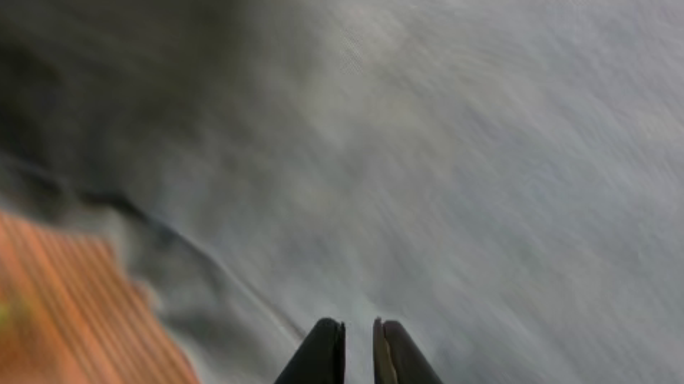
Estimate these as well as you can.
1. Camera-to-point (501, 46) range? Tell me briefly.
The camera is 125 millimeters from point (501, 46).
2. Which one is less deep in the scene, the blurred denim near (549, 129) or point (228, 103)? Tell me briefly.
The blurred denim near (549, 129), I think.
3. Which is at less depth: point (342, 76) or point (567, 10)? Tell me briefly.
It looks like point (567, 10) is nearer.
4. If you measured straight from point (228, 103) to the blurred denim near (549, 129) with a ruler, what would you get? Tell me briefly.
108 millimeters or so.
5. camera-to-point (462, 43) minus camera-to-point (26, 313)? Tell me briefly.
Just about -114 millimeters.
